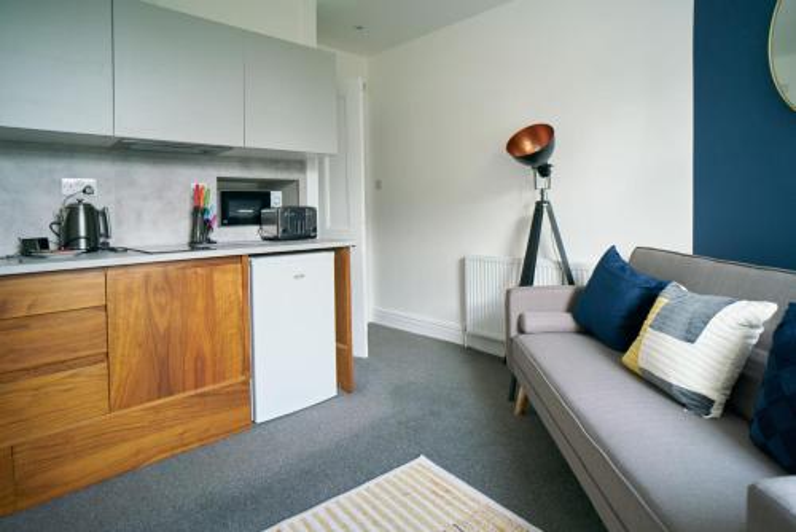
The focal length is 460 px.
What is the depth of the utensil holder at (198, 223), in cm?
251.4
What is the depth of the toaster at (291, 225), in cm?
275.0
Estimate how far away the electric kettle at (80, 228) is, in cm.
212.5
